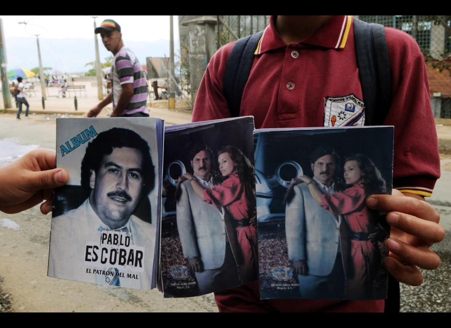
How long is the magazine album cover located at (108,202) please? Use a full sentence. The estimated length of the magazine album cover located at (108,202) is 21.3 centimeters.
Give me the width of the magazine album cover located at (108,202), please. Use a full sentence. The physical width of the magazine album cover located at (108,202) comes out to 13.5 centimeters.
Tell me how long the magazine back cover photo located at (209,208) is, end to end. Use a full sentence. The maximum extent of the magazine back cover photo located at (209,208) is roughly 22.2 centimeters.
